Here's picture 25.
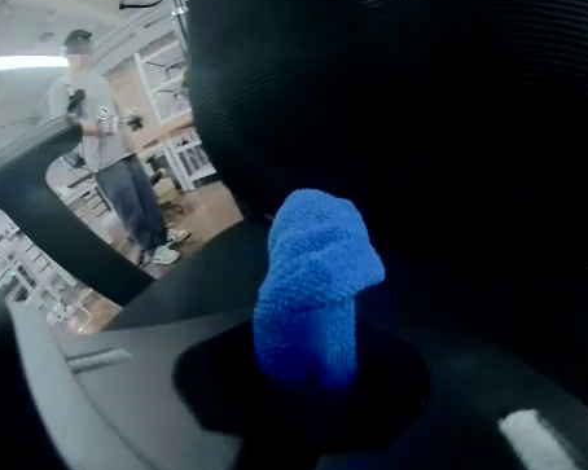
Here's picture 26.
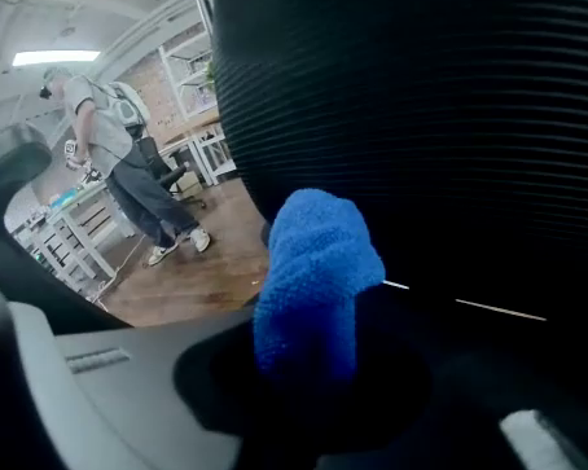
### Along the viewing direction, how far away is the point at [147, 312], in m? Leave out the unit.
1.019

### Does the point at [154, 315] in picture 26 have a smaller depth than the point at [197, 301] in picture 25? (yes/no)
No.

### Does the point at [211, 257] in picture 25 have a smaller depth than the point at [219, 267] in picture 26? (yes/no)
Yes.

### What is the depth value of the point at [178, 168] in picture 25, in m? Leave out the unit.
2.376

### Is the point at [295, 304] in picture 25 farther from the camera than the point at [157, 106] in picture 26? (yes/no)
No.

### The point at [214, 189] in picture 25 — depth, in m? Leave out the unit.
2.152

